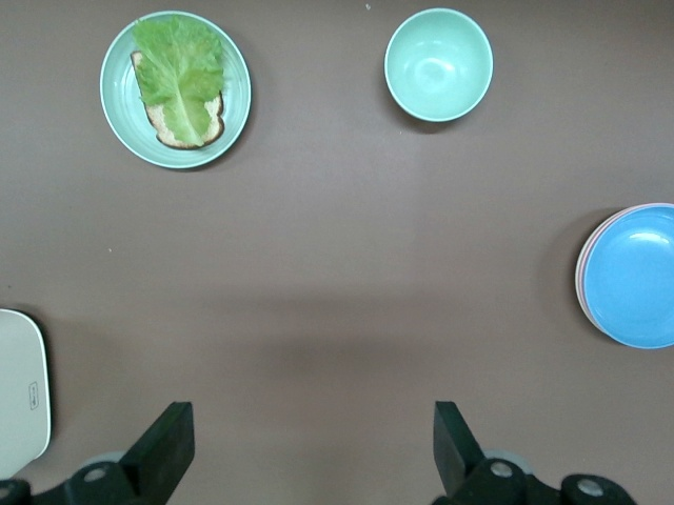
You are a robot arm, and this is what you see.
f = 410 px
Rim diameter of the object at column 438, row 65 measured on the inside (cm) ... 13
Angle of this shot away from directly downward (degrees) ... 6
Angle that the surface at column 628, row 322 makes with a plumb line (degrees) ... 71
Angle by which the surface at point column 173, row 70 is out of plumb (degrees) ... 85
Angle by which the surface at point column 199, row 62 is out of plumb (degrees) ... 73
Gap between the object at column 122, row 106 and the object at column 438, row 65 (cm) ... 17
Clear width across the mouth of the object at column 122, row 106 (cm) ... 19
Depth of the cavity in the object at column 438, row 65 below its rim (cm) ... 3
